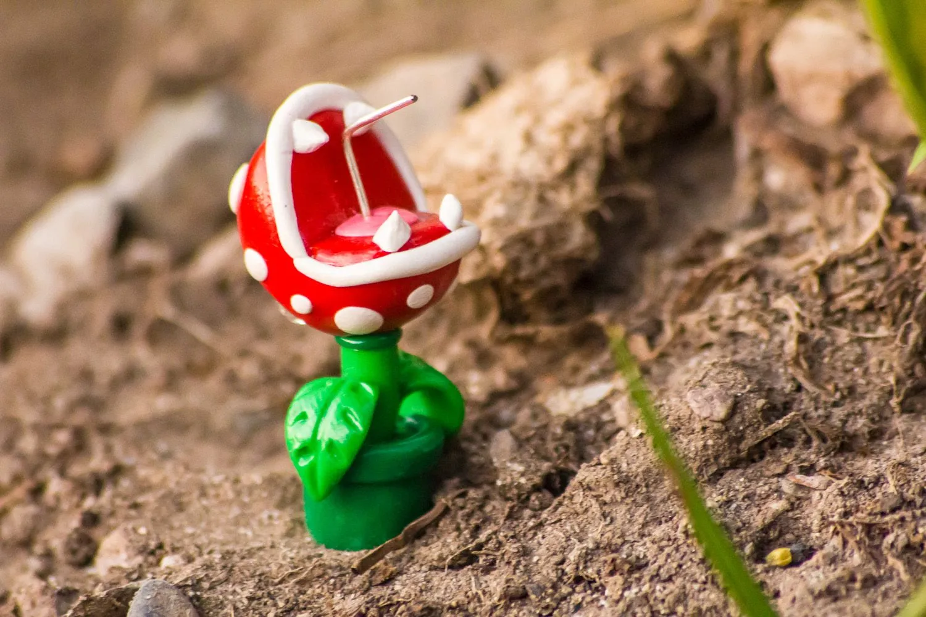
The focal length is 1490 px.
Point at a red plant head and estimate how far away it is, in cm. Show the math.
Pixel: (334, 220)
Endpoints: (273, 115), (412, 318)
Span in the image = sqrt((412 - 273)^2 + (318 - 115)^2) = 246 px
Physical span ≈ 3.2 cm
Distance from the camera = focal length * physical span / span in the image = 1490 * 3.2 / 246 = 19.4 cm
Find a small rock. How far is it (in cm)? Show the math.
Pixel: (528, 181)
Endpoints: (511, 314), (546, 61)
Span in the image = sqrt((546 - 511)^2 + (314 - 61)^2) = 255 px
Physical span ≈ 4.2 cm
Distance from the camera = focal length * physical span / span in the image = 1490 * 4.2 / 255 = 24.5 cm
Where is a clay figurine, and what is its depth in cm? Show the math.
Pixel: (362, 298)
Endpoints: (325, 83), (384, 538)
Span in the image = sqrt((384 - 325)^2 + (538 - 83)^2) = 459 px
Physical span ≈ 6.1 cm
Distance from the camera = focal length * physical span / span in the image = 1490 * 6.1 / 459 = 19.8 cm
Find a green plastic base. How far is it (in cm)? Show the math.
Pixel: (379, 489)
Endpoints: (322, 545), (441, 430)
Span in the image = sqrt((441 - 322)^2 + (545 - 430)^2) = 165 px
Physical span ≈ 2.3 cm
Distance from the camera = focal length * physical span / span in the image = 1490 * 2.3 / 165 = 20.8 cm
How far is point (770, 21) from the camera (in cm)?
26.0
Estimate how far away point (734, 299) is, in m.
0.222
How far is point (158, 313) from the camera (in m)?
0.277
